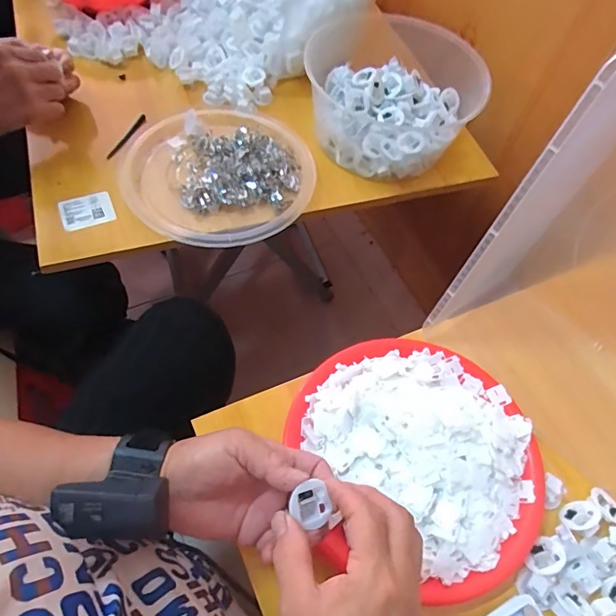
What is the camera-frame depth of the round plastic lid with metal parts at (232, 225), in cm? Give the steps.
Opposite edges: (118, 178), (317, 178)
Physical size across the line of sight ≈ 25.3 cm
Size in pixels = 317 - 118 = 199 px
Focal length ≈ 460 px
Depth = focal length × physical size / size in pixels = 460 × 25.3 / 199 = 58.5 cm
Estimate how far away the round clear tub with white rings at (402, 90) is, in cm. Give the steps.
Opposite edges: (306, 75), (491, 76)
Physical size across the line of sight ≈ 25.0 cm
Size in pixels = √((491 - 306)² + (76 - 75)²) = 185 px
Depth = focal length × physical size / size in pixels = 460 × 25.0 / 185 = 62.2 cm
